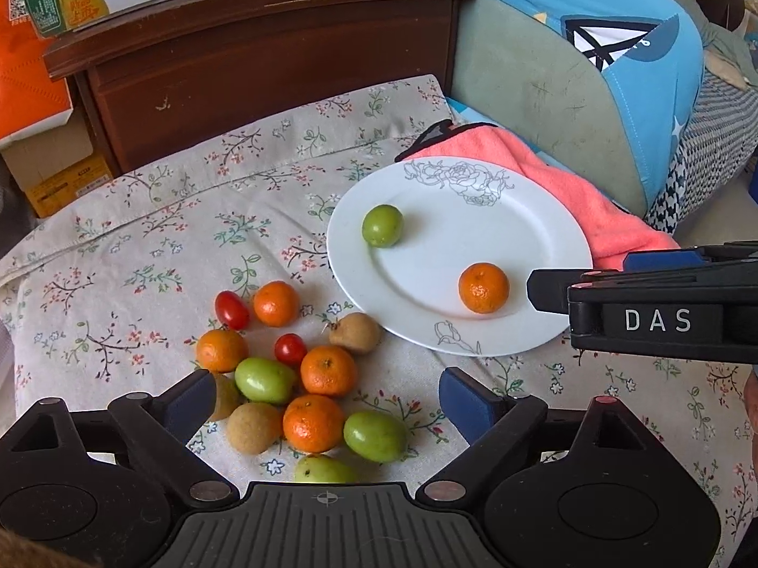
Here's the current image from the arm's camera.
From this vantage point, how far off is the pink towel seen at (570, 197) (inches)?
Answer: 11.9 inches
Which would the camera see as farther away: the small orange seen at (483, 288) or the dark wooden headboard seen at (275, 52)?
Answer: the dark wooden headboard
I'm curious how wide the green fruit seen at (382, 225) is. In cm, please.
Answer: 3.0 centimeters
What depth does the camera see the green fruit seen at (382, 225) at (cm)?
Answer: 27.9 centimeters
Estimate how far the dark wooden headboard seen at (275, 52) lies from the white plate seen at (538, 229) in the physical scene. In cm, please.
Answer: 30.1 centimeters
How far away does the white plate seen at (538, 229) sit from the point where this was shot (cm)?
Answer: 29.2 centimeters
